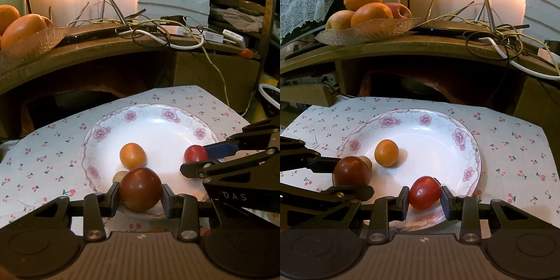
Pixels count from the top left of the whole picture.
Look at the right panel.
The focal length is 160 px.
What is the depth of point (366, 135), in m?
0.23
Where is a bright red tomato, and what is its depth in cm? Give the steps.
Position in the image: (424, 192)
Opposite edges: (411, 206), (437, 180)
Span in the image = √((437 - 411)² + (206 - 180)²) = 37 px
True span ≈ 3.4 cm
Depth = focal length · true span / span in the image = 160 · 3.4 / 37 = 14.7 cm
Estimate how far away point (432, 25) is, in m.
0.31
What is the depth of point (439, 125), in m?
0.24
